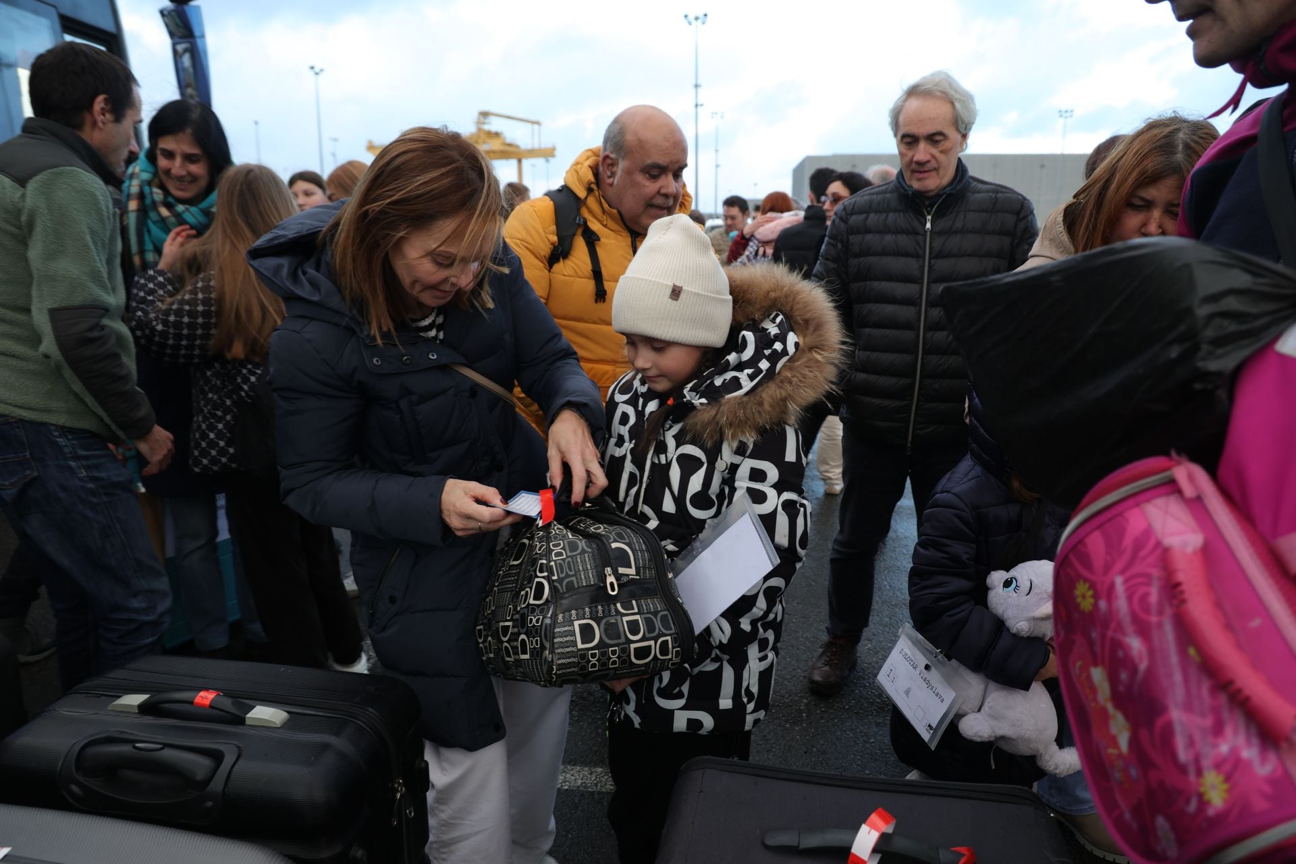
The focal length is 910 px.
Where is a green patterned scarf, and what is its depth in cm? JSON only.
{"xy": [157, 214], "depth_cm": 267.0}
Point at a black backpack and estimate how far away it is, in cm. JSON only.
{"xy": [568, 235], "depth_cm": 236.0}
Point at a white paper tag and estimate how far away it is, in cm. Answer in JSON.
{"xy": [723, 562], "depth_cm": 152.9}
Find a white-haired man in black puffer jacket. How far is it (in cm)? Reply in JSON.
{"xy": [904, 337], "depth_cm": 259.0}
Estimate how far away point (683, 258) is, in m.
1.739
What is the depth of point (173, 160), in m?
2.623
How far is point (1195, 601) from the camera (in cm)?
81.8
